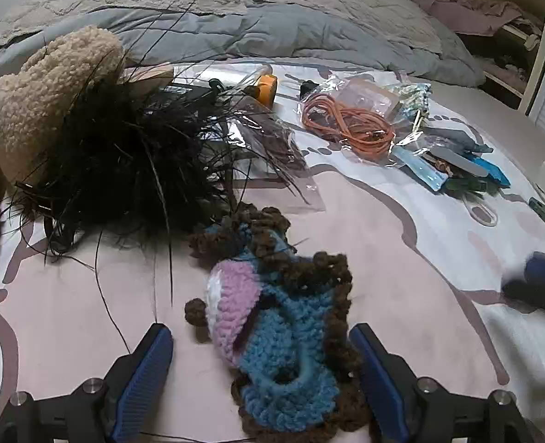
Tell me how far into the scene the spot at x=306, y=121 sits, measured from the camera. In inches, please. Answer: about 11.3 inches
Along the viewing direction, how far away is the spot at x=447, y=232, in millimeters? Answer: about 182 millimeters
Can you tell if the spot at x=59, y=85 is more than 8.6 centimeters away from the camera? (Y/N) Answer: Y
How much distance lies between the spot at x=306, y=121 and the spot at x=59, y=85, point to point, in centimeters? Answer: about 23.1 centimeters
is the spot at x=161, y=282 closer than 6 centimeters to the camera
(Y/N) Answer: N
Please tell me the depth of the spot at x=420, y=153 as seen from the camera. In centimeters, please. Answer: about 23.6 centimeters
